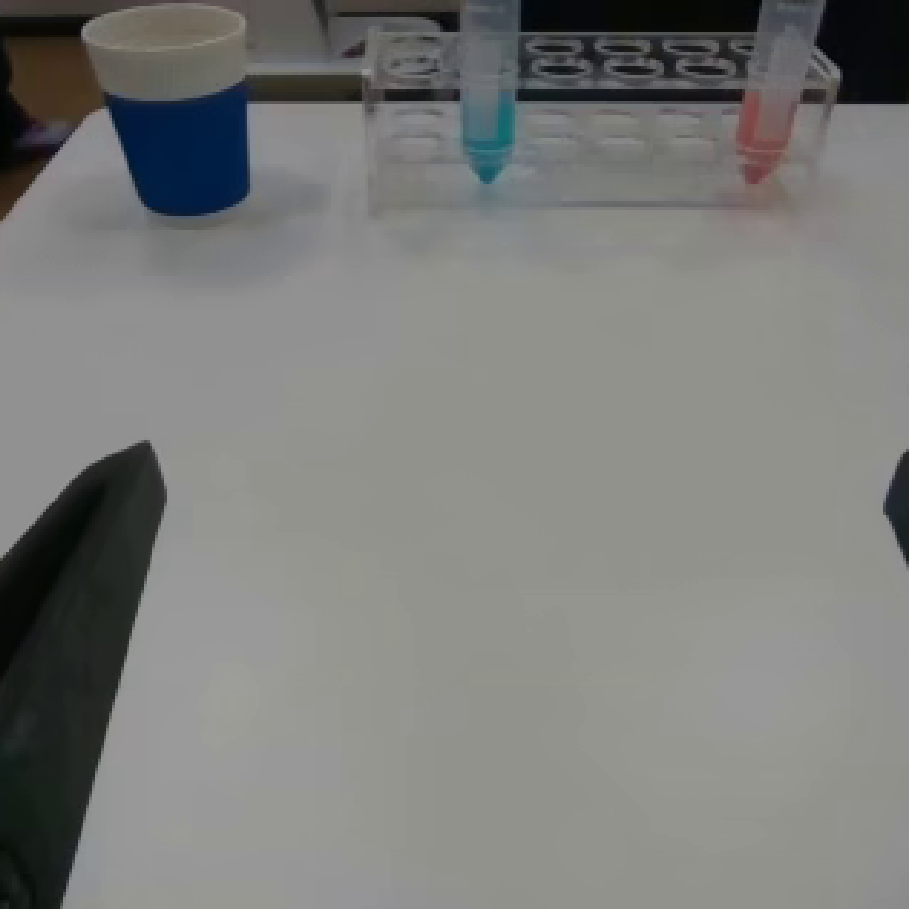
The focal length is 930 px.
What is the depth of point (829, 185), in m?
0.524
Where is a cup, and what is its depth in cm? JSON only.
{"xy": [176, 153], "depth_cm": 45.2}
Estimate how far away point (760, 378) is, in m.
0.386
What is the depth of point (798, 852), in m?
0.233
